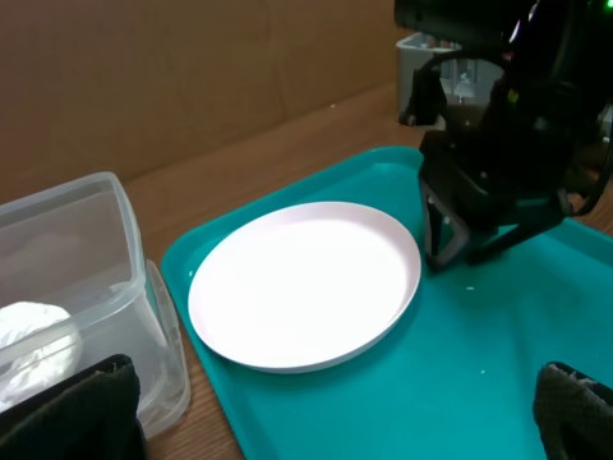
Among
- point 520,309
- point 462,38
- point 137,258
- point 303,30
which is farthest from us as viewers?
point 303,30

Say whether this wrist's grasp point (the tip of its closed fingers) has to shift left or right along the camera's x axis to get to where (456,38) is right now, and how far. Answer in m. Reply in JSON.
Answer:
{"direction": "right", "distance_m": 0.076}

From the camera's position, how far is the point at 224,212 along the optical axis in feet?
1.557

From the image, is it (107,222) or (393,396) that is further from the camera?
(107,222)

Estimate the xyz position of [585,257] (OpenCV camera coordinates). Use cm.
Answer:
(22.1, 2.2, 31.1)

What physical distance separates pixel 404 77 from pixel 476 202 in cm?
36.9

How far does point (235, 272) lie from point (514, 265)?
0.232 meters

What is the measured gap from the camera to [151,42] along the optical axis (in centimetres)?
53.3

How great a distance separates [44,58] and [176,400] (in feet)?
1.422

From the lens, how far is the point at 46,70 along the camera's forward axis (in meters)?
0.500

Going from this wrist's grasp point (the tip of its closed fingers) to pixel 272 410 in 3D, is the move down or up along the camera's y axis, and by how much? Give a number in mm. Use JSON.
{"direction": "down", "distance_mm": 80}

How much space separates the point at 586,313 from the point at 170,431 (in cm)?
28.9

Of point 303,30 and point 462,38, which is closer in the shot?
point 462,38

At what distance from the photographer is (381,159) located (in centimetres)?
48.7

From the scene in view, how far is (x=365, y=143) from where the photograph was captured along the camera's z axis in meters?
0.551

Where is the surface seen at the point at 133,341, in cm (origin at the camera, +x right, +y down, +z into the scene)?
(-9.4, 6.1, 23.3)

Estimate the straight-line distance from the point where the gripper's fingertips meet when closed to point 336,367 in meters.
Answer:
0.193

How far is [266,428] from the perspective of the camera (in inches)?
10.03

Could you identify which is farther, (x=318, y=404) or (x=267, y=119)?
(x=267, y=119)

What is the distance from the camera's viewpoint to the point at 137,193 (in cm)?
55.6

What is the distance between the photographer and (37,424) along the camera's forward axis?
6.8 centimetres

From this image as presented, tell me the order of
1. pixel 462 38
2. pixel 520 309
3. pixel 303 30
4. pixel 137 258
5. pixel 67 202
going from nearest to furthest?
pixel 462 38 → pixel 137 258 → pixel 520 309 → pixel 67 202 → pixel 303 30

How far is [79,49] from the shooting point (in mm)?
504

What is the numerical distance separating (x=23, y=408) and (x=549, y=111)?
0.241m

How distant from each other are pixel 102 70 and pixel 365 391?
48.9 cm

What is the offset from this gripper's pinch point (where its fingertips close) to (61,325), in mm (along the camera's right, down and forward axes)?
(-126, 13, 116)

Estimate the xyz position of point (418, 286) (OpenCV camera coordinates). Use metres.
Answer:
(0.088, 0.045, 0.321)
